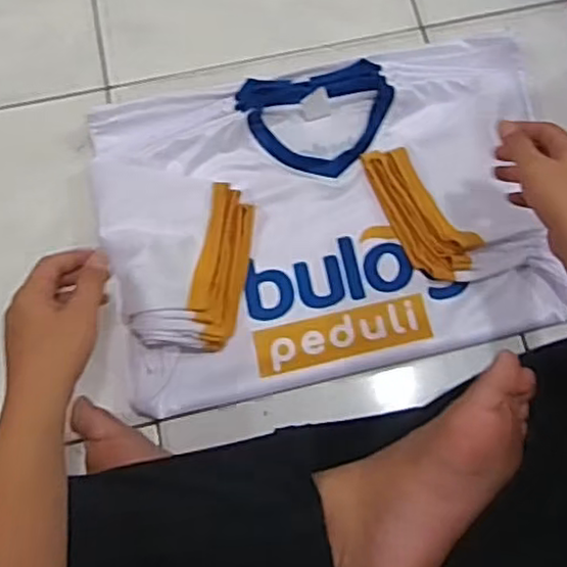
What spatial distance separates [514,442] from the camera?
1.808ft

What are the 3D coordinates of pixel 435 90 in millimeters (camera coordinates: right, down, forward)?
(183, -232, 779)

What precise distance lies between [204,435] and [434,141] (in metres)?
0.414

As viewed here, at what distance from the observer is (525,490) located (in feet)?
2.211

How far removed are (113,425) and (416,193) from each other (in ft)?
1.268

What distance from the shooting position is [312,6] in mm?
858

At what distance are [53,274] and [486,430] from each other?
385 mm

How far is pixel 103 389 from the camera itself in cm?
74.2

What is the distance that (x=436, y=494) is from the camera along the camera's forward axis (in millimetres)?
552

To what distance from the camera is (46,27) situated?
849 mm

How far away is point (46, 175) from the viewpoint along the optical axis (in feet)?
2.598

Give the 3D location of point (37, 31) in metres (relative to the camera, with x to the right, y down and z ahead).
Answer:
(-0.302, -0.316, 0.848)

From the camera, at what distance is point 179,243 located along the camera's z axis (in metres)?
0.737

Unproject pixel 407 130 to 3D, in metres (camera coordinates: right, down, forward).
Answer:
(0.147, -0.182, 0.774)

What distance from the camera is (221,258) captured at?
0.734 m

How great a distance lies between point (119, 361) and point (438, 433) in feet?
1.145

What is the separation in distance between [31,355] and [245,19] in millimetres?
522
